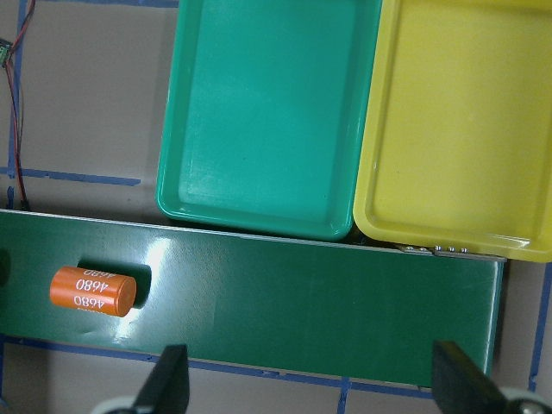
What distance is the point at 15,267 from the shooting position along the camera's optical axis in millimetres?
481

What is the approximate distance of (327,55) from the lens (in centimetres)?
51.3

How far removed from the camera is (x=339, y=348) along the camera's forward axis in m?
0.457

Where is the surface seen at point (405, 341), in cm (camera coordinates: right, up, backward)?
(14.4, -15.2, -45.2)

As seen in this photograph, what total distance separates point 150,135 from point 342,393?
0.429 m

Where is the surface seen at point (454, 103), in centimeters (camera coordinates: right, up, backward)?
(22.4, 13.1, -50.6)

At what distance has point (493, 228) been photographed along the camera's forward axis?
20.03 inches

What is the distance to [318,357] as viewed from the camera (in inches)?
18.05

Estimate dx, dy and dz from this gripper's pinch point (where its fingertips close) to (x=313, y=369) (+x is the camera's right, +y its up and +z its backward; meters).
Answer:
(0.029, -0.129, -0.300)

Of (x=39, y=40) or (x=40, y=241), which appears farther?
(x=39, y=40)

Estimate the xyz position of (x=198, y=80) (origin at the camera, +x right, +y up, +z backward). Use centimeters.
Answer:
(-10.3, 16.6, -52.5)

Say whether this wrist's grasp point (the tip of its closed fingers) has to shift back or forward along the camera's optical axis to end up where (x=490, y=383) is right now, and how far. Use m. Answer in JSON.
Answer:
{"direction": "back", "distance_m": 0.046}

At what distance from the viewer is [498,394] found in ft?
0.364

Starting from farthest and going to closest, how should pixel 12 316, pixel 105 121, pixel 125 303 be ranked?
pixel 105 121 → pixel 12 316 → pixel 125 303

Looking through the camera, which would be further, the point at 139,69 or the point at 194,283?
the point at 139,69

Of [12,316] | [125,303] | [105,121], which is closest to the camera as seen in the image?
[125,303]

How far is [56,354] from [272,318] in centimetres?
33.0

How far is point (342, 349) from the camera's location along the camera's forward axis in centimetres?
45.6

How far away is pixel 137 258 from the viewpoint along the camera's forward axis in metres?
0.470

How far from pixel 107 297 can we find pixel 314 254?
0.235m

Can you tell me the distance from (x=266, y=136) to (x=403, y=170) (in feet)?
0.592

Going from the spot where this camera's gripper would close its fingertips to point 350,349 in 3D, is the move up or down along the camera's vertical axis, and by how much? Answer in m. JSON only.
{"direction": "down", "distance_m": 0.105}

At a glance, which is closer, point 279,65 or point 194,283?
point 194,283

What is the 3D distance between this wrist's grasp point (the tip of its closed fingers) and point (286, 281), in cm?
29.9

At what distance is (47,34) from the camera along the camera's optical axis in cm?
54.3

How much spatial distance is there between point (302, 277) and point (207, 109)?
0.819ft

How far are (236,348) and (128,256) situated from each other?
167 millimetres
